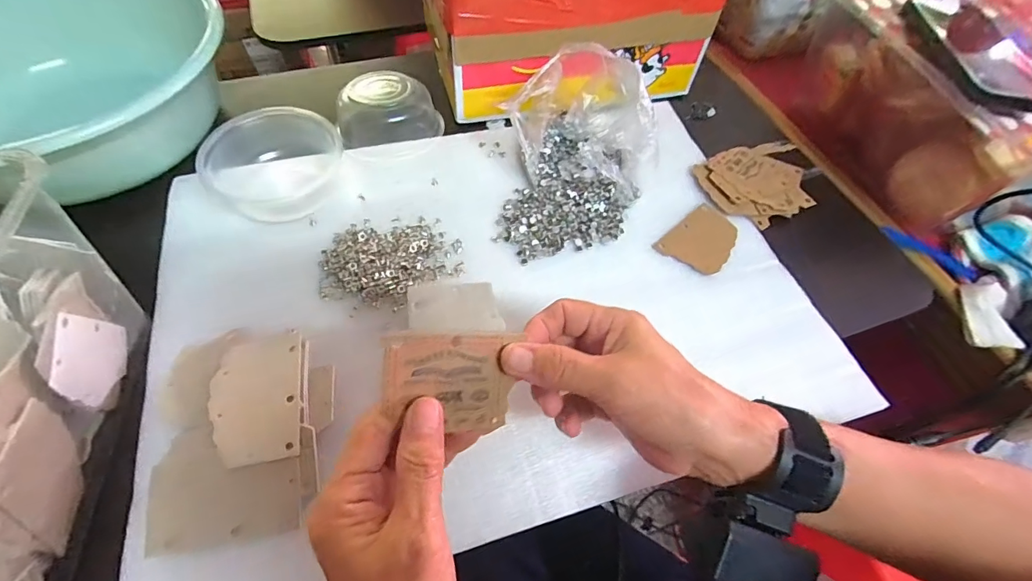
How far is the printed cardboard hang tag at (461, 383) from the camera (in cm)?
24.2
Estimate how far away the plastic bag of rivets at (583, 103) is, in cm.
41.6
